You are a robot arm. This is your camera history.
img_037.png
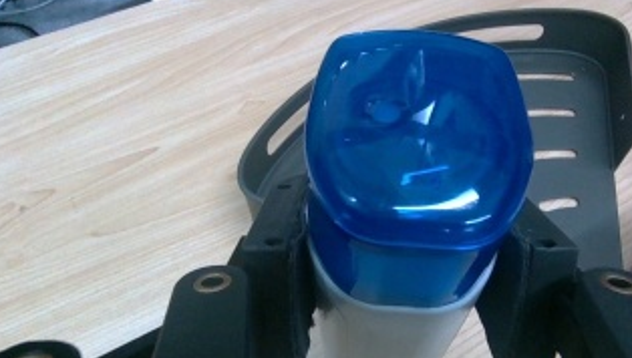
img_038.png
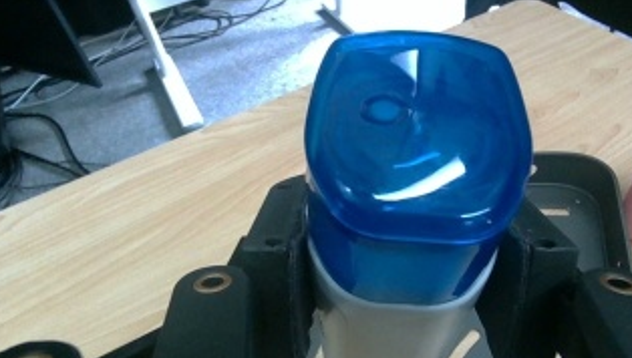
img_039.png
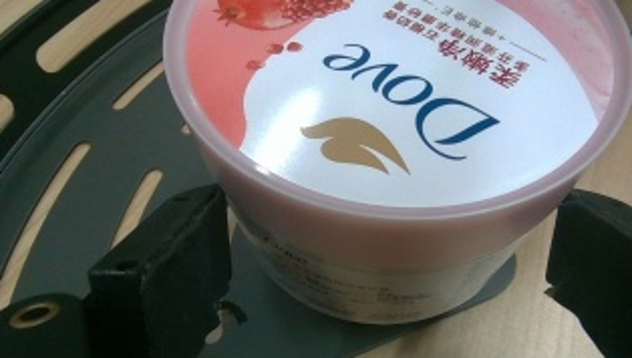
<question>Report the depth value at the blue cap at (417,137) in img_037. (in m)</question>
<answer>Approximately 0.074 metres</answer>
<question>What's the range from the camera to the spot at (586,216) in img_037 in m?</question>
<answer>Approximately 0.252 metres</answer>
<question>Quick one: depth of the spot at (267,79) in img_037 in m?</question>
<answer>Approximately 0.361 metres</answer>
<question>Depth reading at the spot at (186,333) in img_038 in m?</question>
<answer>Approximately 0.061 metres</answer>
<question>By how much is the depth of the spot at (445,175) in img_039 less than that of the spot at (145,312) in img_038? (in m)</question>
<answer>0.273 metres</answer>
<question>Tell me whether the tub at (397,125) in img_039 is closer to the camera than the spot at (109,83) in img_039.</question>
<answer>Yes</answer>
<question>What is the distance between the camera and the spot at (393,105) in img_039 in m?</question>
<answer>Approximately 0.072 metres</answer>
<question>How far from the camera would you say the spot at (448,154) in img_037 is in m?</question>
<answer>Approximately 0.072 metres</answer>
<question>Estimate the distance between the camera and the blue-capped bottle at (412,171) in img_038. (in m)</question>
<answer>Approximately 0.071 metres</answer>
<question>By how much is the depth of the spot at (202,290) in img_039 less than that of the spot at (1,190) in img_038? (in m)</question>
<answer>1.308 metres</answer>
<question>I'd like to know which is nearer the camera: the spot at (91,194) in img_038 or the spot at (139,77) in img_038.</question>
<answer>The spot at (91,194) in img_038</answer>
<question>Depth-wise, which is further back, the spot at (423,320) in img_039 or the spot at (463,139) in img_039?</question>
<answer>The spot at (423,320) in img_039</answer>
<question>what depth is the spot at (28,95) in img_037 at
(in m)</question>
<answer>Approximately 0.375 metres</answer>
